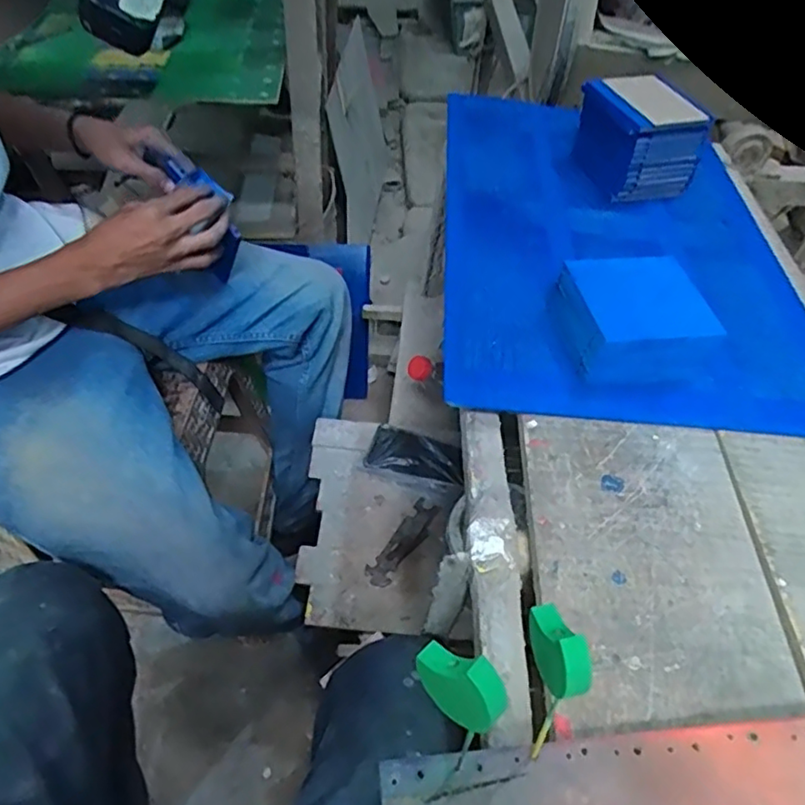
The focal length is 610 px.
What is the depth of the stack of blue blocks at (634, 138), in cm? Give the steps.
Endpoints: (575, 139), (708, 138)
Actual span: about 16.9 cm
Span in pixels = sqrt((708 - 575)^2 + (139 - 138)^2) = 133 px
Distance = focal length * actual span / span in pixels = 610 * 16.9 / 133 = 77.5 cm
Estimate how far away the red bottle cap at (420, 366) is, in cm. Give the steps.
Endpoints: (406, 368), (434, 368)
Actual span: about 3.5 cm
Span in pixels = 434 - 406 = 28 px
Distance = focal length * actual span / span in pixels = 610 * 3.5 / 28 = 76.2 cm
